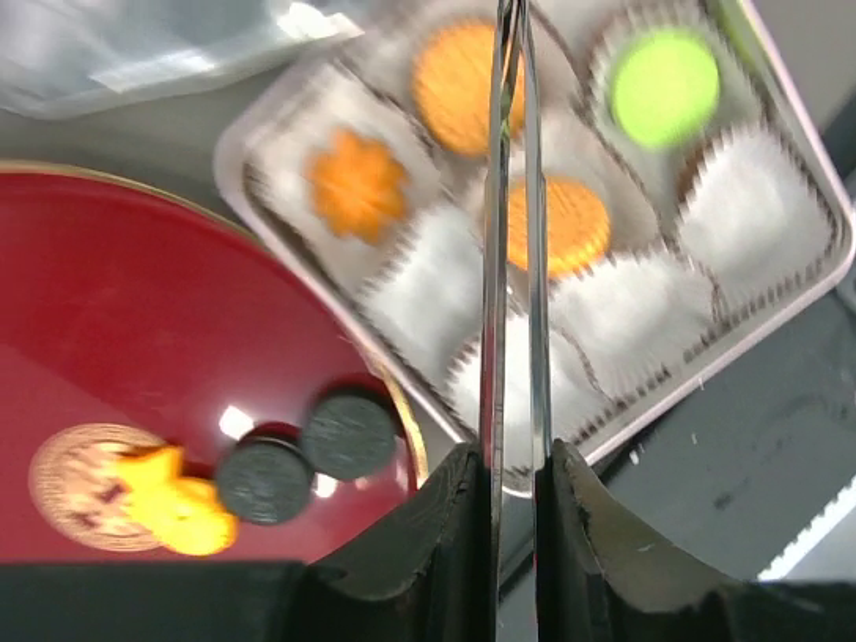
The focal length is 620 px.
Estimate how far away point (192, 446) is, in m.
0.29
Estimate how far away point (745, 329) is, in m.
0.27
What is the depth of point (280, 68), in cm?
24.8
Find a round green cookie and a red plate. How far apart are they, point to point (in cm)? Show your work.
Round green cookie: pixel (666, 82), depth ≈ 24.5 cm
Red plate: pixel (151, 326), depth ≈ 27.4 cm
Offset across the image ≈ 24.3 cm
Depth offset = 27.4 - 24.5 = 2.9 cm
Distance = √(offset across the image² + depth offset²) = √(24.3² + 2.9²) = 24.5 cm
